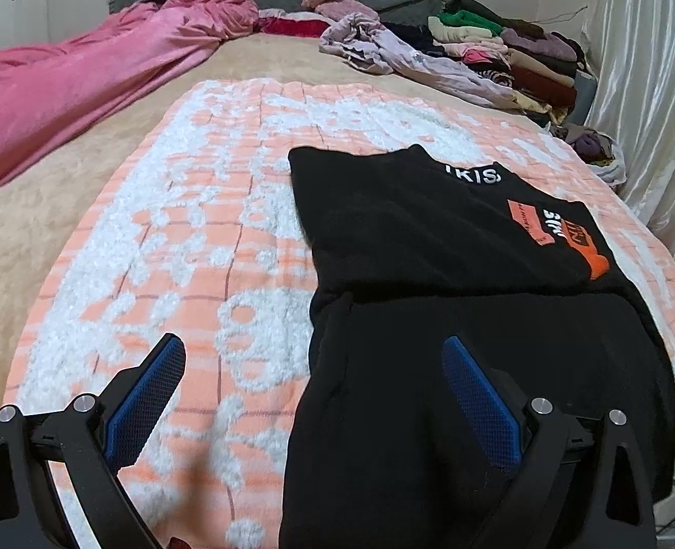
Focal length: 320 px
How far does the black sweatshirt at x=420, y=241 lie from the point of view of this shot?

0.229 metres

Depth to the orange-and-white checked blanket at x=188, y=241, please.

0.221 metres

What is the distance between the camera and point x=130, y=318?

0.169 metres

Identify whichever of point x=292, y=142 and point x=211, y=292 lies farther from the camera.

point x=292, y=142

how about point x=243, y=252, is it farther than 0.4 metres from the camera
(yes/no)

no

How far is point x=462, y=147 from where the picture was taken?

0.447 metres

